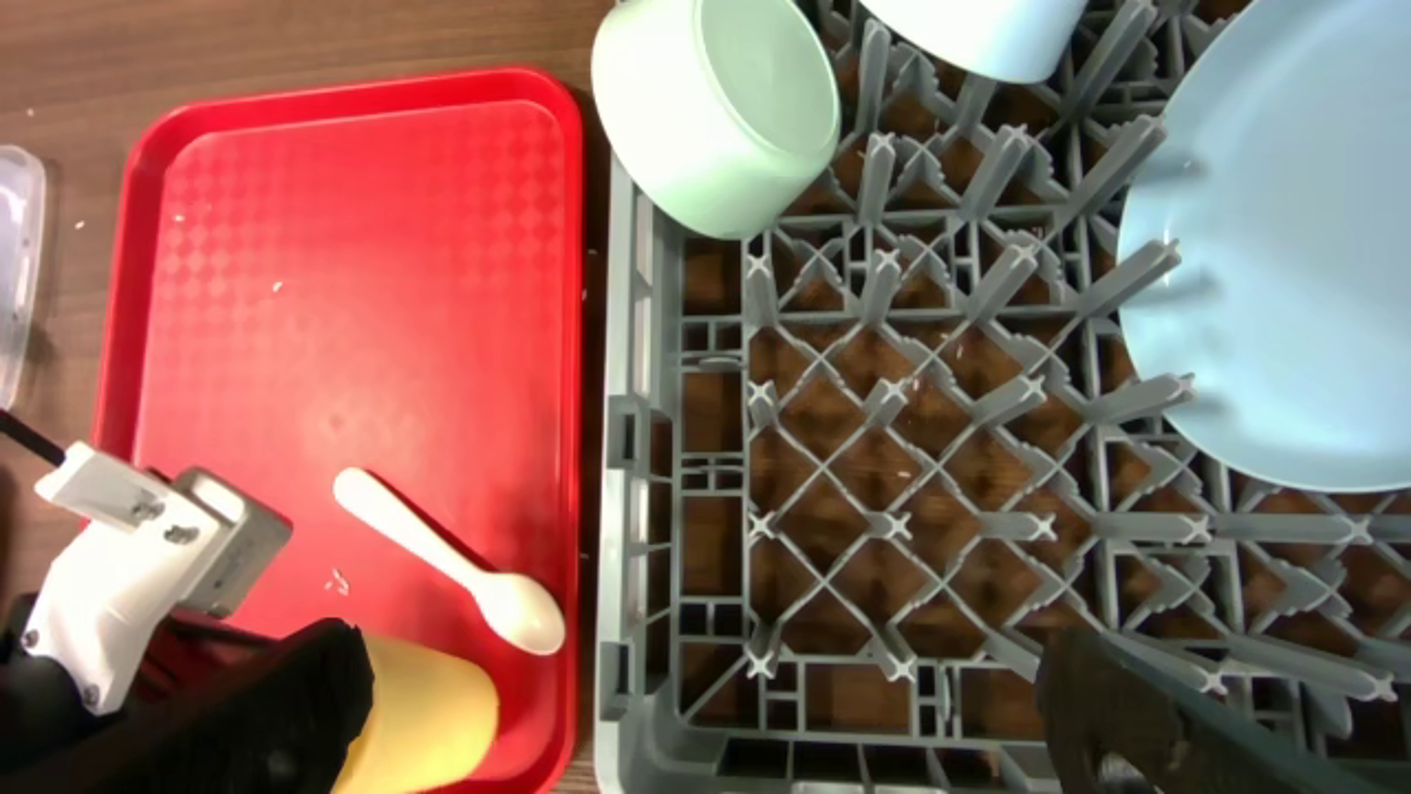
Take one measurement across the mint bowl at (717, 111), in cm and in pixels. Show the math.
Physical size ≈ 10.6 cm
Opposite edges: (600, 120), (838, 120)
Size in pixels = 838 - 600 = 238 px
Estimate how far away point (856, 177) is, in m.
0.380
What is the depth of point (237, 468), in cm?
41.6
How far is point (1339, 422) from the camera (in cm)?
26.2
